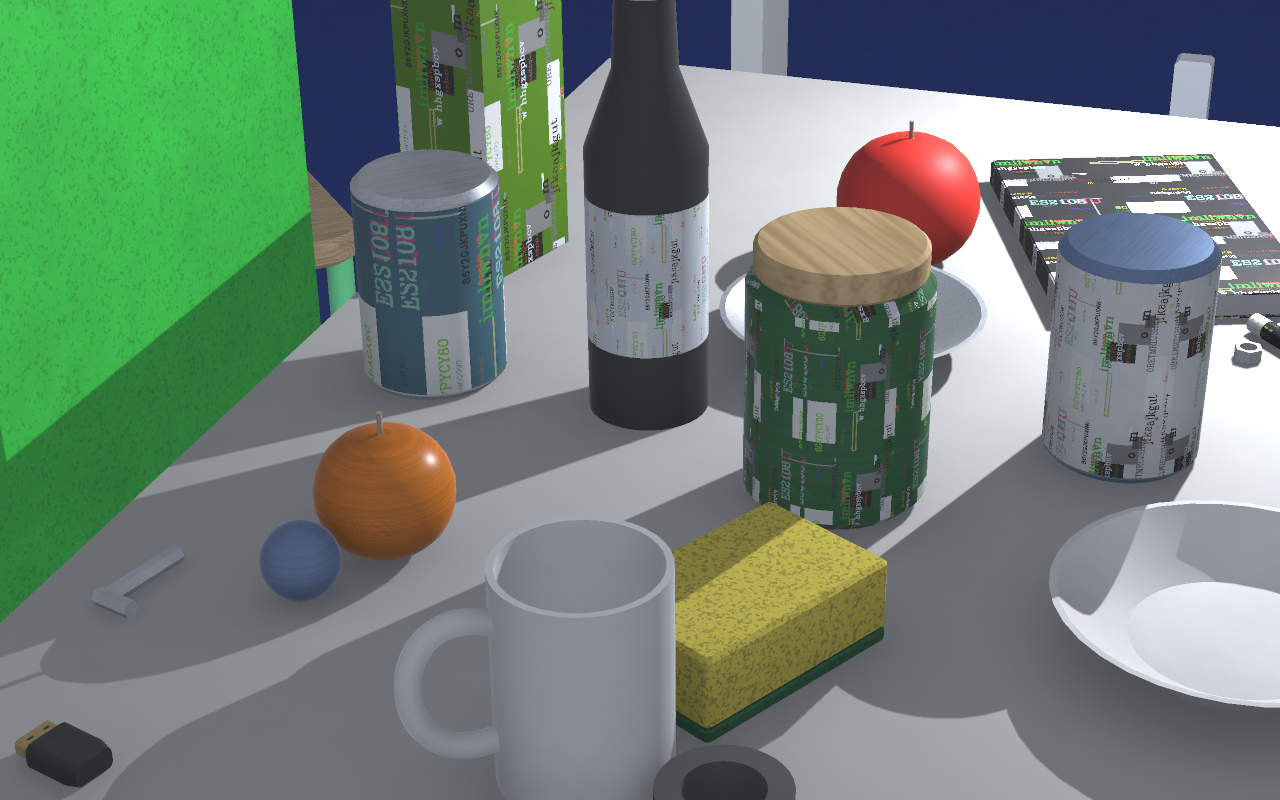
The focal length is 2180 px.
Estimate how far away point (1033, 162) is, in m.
1.340
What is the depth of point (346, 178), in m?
3.579
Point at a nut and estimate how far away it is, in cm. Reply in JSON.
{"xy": [1248, 352], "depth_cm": 112.6}
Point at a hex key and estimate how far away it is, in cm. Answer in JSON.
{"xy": [135, 581], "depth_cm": 94.8}
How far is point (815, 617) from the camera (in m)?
0.869
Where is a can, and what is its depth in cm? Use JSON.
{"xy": [1130, 346], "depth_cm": 98.5}
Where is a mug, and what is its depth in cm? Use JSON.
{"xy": [565, 669], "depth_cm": 77.2}
